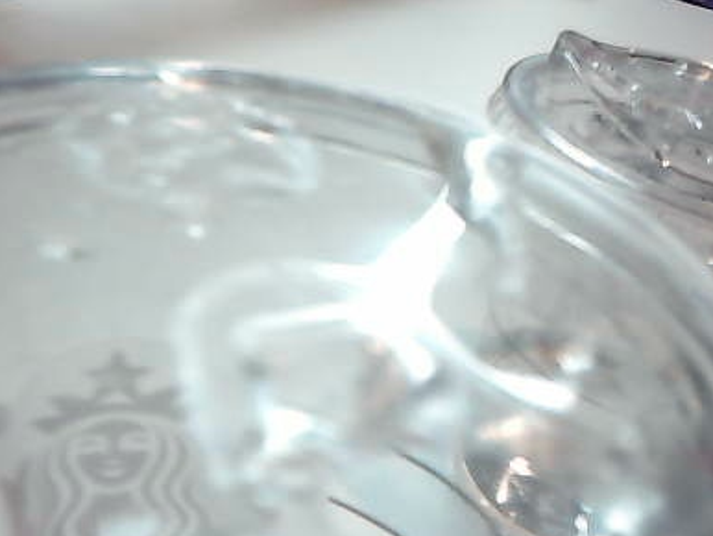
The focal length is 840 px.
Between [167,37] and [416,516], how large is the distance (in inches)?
14.06

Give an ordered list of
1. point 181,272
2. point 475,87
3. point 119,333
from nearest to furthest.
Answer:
point 119,333 → point 181,272 → point 475,87

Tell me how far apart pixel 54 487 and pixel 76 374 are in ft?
0.112

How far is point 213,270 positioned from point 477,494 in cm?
10.3

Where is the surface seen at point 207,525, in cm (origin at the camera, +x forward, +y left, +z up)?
(18.9, 3.4, -5.9)

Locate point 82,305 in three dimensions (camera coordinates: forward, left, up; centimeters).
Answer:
(23.5, 7.8, -1.1)

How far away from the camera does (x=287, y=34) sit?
0.531 metres

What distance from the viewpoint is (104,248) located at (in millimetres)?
253

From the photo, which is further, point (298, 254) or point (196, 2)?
point (196, 2)

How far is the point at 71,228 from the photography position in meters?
0.257

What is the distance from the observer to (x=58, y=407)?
209 millimetres

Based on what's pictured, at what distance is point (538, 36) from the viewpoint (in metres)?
0.649

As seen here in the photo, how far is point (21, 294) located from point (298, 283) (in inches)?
3.18

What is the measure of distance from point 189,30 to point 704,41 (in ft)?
1.538

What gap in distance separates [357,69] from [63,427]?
346mm

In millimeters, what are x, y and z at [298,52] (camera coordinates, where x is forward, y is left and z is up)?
(505, 35, 129)

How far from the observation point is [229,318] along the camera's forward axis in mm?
243

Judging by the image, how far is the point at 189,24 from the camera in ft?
1.665

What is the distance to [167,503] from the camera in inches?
7.55

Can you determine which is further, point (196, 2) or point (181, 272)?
point (196, 2)

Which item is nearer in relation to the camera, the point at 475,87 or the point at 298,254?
the point at 298,254

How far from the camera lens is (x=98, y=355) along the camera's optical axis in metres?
0.223

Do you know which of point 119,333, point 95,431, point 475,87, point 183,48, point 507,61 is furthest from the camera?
point 507,61
